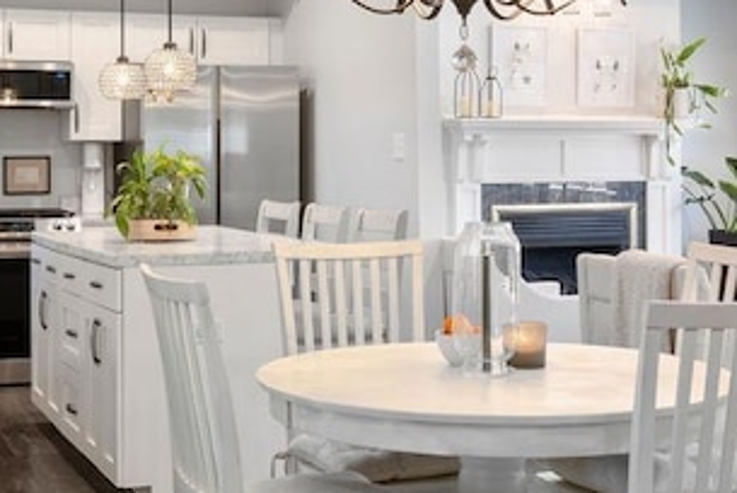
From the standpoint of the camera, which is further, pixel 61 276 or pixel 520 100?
pixel 520 100

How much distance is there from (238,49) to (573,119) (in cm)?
208

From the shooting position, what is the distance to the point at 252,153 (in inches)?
294

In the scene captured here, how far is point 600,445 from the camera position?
100 inches

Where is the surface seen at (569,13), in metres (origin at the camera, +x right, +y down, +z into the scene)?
(1.25, -1.45, 8.22)

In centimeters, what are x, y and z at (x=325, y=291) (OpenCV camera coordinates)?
(-12, 13, 374)

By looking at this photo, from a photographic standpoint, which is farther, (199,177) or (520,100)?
(520,100)

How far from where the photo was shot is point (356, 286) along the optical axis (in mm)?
3782

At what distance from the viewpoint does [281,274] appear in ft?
12.1

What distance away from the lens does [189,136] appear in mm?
7473

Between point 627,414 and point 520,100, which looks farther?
point 520,100

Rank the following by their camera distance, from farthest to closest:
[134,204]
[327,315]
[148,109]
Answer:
[148,109] > [134,204] > [327,315]

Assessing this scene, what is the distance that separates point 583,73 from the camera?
825cm

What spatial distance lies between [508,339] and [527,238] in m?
4.86

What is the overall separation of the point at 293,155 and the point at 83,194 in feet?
4.46

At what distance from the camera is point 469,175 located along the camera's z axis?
7095mm

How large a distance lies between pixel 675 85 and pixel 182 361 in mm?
6207

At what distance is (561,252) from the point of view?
807 centimetres

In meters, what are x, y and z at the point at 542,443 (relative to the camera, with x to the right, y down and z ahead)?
(0.33, 0.37, 2.52)

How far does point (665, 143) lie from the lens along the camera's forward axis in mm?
8280

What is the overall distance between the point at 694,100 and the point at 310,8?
2.60m

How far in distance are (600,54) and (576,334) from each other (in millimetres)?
3081

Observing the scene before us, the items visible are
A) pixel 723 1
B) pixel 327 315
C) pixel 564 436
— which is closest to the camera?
pixel 564 436
